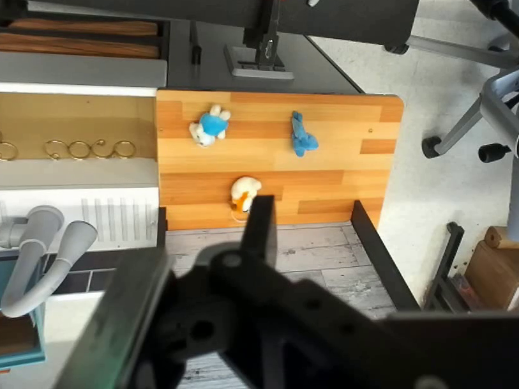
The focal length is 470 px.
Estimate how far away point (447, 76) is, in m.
1.417
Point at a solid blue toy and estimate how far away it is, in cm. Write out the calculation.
Location: (304, 142)
Edge pixels: (291, 119), (308, 150)
Apparent span = √((308 - 291)² + (150 - 119)²) = 35 px
Real span ≈ 5.8 cm
Distance from the camera = focal length · real span / apparent span = 470 · 5.8 / 35 = 77.9 cm
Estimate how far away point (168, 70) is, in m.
0.761
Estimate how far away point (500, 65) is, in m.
1.300
